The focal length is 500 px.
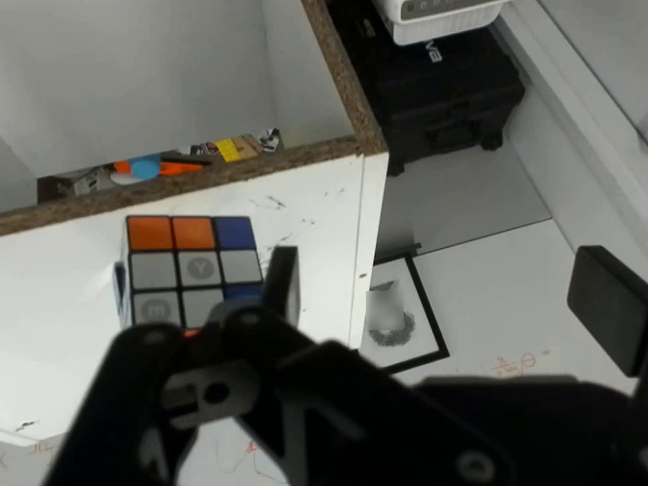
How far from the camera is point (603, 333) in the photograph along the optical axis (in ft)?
0.44

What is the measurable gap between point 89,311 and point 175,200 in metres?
0.11

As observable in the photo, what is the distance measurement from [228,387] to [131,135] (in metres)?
0.52

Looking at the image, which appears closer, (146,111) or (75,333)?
(75,333)

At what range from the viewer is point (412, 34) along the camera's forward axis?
1.29 m

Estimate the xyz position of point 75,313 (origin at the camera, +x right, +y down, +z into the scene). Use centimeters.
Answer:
(-13.9, 4.0, 28.8)

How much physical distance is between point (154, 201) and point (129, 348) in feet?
0.42

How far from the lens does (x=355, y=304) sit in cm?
38.3

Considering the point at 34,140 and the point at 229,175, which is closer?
the point at 229,175

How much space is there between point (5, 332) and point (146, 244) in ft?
0.44

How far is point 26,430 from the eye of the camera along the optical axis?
420 mm

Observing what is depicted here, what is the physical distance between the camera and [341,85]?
0.26 metres

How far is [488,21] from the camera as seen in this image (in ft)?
4.34

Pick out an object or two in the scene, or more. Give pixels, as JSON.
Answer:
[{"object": "cube", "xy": [192, 269]}]

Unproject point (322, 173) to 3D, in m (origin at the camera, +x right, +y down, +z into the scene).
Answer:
(-0.001, -0.034, 0.242)

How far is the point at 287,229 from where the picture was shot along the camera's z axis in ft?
0.89

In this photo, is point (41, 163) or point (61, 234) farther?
point (41, 163)

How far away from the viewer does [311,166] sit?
0.23 m
